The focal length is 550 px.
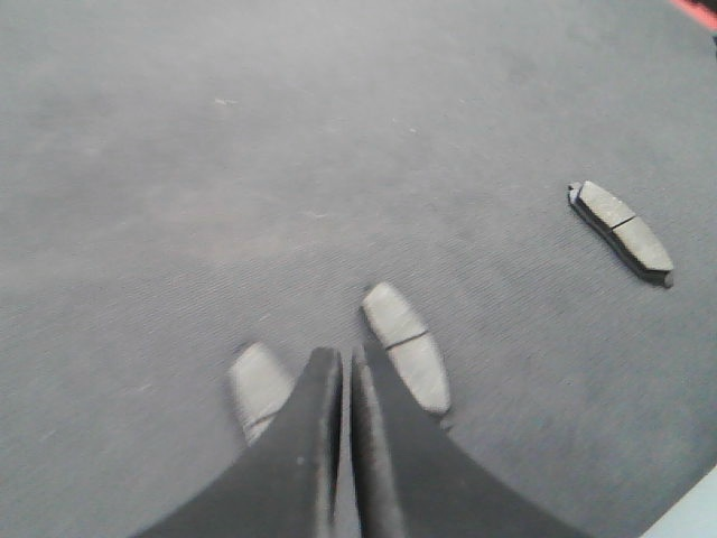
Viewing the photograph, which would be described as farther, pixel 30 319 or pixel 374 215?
pixel 374 215

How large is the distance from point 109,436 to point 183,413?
43mm

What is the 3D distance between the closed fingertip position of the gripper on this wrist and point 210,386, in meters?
0.25

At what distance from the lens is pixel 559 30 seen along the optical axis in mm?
647

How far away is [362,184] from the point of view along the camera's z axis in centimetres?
46.9

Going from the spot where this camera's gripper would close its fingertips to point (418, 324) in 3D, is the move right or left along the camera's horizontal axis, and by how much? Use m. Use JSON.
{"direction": "right", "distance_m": 0.050}

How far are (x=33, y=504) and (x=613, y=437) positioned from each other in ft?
1.16

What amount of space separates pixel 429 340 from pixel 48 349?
9.74 inches

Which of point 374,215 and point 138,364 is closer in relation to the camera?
point 138,364

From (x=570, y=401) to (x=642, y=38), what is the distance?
0.49 meters

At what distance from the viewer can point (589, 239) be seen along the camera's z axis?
463mm

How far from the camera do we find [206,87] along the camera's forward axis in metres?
0.51

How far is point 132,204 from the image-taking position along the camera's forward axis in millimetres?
425

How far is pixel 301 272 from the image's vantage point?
41.0 cm

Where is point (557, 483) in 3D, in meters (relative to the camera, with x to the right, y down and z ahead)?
(0.131, 0.145, 0.347)

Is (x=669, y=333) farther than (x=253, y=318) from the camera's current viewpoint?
Yes

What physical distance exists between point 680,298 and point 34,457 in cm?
46.6

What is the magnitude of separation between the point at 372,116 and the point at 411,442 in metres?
0.47

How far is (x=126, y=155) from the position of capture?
453 millimetres

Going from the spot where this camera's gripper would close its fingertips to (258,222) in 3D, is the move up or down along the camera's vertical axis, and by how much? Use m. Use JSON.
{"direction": "up", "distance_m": 0.051}

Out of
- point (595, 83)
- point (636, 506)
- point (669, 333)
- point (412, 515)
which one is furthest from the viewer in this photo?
point (595, 83)

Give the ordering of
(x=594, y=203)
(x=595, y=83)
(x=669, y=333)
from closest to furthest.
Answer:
1. (x=669, y=333)
2. (x=594, y=203)
3. (x=595, y=83)

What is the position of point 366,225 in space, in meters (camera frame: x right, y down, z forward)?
(0.017, -0.019, 0.443)

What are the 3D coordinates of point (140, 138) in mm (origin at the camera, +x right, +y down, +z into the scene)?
(-174, -94, 466)

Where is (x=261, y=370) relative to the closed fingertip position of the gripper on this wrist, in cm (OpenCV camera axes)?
(-5.4, 4.7, 23.0)

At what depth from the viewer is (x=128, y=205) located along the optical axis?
1.391ft

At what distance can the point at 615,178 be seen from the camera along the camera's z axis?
0.51 m
